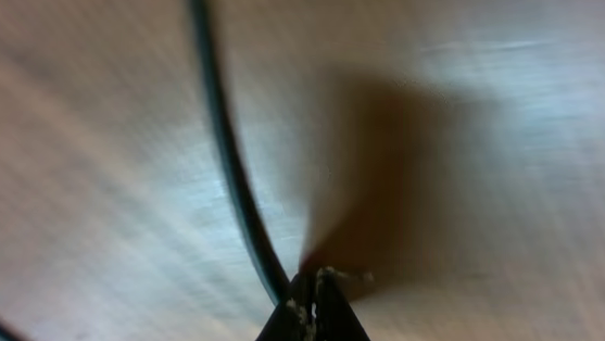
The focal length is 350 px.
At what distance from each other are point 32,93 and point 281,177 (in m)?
0.064

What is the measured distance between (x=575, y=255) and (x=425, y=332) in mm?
43

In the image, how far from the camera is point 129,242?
10.2cm

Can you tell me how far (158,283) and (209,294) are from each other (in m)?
0.016

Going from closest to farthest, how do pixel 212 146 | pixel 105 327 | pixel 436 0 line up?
pixel 436 0
pixel 212 146
pixel 105 327

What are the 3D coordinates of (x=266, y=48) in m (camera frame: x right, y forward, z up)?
(-0.007, 0.071, 0.025)

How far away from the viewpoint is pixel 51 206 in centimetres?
10.2

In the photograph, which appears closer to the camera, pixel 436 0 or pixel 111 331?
pixel 436 0

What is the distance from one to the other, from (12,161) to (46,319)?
6.3 cm

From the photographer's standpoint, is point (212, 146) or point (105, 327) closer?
point (212, 146)

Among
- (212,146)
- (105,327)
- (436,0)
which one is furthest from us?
(105,327)

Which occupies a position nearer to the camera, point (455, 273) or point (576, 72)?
point (576, 72)

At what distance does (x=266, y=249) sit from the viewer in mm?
94

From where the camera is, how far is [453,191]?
0.077 metres

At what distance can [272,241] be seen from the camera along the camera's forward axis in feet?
0.303

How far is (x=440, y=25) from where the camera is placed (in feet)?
0.208

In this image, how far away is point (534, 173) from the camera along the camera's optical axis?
0.235ft

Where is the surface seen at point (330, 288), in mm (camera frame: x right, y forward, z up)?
(7, 82, -27)

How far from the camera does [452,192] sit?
0.252ft

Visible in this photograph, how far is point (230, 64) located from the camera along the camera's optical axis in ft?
0.244

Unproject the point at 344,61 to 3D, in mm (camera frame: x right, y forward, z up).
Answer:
(8, 69, 22)

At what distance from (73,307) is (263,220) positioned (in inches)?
3.19

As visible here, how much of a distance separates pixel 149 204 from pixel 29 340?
0.090 meters
